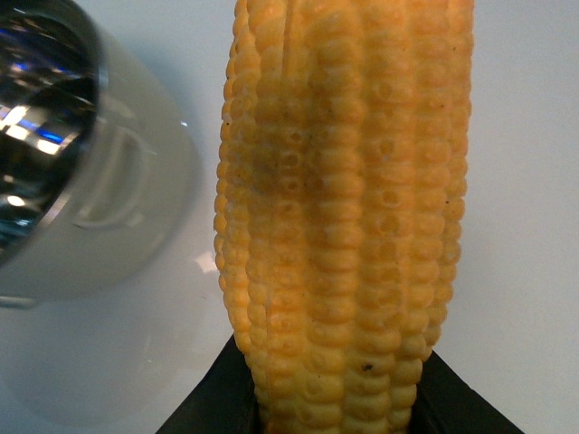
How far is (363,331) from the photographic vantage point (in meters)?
0.062

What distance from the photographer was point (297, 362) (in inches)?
2.51

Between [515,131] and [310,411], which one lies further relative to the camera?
[515,131]

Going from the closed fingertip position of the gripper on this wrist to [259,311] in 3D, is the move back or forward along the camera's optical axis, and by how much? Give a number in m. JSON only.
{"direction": "back", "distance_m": 0.034}

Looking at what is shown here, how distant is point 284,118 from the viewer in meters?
0.063

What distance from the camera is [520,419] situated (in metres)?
0.256

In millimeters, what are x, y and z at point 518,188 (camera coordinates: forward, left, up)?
(289, -185, 27)

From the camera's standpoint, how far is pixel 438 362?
0.238 feet

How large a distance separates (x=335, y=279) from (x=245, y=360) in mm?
25

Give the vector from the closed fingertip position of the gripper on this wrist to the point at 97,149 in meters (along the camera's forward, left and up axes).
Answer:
(0.132, 0.133, 0.069)

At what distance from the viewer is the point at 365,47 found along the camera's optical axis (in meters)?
0.060

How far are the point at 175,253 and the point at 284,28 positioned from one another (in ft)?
0.953

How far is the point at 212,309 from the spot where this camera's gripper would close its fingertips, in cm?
23.2

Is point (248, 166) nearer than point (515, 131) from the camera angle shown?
Yes

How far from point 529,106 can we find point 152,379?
0.400 metres

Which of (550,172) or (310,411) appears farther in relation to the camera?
(550,172)

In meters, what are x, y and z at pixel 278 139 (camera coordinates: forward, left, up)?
(0.064, 0.002, 0.014)

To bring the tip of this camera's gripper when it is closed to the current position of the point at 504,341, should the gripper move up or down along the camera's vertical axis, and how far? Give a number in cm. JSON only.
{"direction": "down", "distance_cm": 6.8}

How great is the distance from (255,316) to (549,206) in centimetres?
30.3

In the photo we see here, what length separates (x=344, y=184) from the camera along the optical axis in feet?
0.199

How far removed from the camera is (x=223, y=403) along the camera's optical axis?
6.1 cm

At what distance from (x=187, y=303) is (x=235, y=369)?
265 mm

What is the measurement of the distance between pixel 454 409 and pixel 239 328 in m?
0.041

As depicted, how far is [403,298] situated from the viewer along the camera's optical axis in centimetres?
6.3

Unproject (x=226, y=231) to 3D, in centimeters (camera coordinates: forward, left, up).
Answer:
(7.3, 1.3, -0.2)
